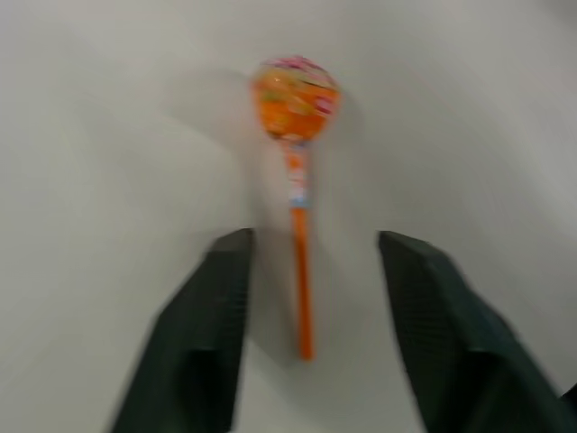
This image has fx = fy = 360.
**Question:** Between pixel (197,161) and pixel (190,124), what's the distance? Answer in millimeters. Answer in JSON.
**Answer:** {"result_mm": 12}

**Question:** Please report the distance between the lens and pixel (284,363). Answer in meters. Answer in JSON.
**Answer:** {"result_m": 0.101}

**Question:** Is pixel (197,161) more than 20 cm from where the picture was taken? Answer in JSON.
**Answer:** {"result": false}

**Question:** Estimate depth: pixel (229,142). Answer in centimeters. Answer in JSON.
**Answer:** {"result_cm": 11.4}

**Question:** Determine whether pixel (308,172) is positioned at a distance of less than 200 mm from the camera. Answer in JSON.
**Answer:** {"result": true}

